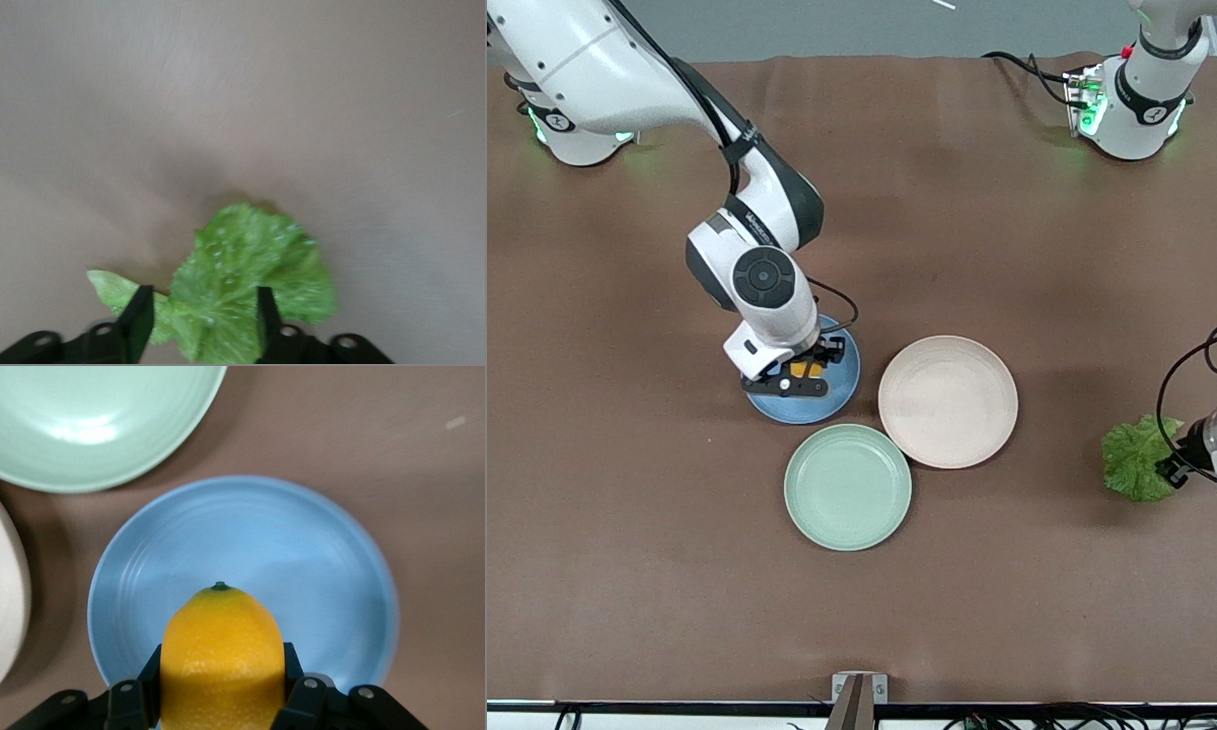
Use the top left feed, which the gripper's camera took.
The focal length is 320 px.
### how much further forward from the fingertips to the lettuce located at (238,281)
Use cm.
5.0 centimetres

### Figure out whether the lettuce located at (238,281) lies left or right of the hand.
right

